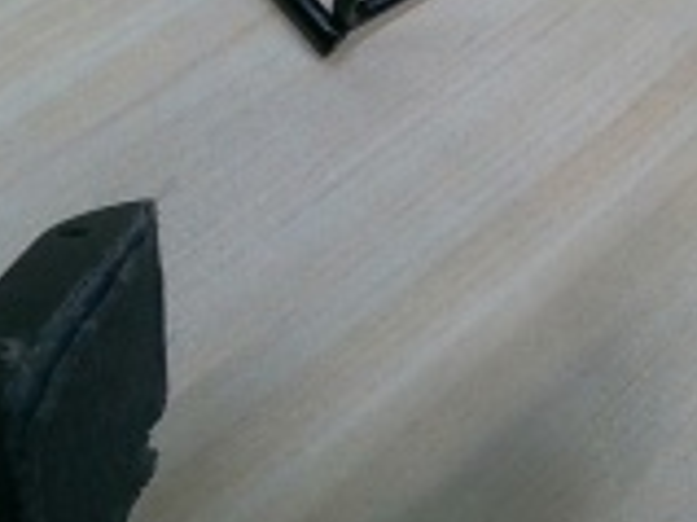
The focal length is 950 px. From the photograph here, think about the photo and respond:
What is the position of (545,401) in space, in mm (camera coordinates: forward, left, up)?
(131, -27, -19)

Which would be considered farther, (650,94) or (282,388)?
(650,94)

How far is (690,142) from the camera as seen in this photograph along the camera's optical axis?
0.15 metres

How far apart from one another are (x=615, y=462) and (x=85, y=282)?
80 mm

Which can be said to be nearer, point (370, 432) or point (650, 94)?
point (370, 432)

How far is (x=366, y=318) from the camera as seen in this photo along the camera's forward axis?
13.2cm

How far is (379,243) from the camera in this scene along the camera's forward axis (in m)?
0.14

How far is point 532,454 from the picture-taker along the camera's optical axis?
128 mm

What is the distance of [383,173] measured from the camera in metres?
0.14

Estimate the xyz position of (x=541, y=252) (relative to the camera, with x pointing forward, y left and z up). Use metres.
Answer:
(0.139, -0.029, 0.001)

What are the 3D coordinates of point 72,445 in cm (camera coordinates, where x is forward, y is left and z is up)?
(7.6, 2.1, -1.4)

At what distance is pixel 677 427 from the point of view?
13.2cm

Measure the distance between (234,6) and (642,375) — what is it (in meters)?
0.08

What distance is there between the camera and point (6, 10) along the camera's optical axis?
0.14 m

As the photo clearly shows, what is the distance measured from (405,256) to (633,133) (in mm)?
44

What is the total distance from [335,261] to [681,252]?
0.173 feet

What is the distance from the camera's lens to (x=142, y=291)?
0.09 m

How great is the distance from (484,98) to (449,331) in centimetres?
3.9

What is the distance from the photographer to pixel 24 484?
6.9 cm
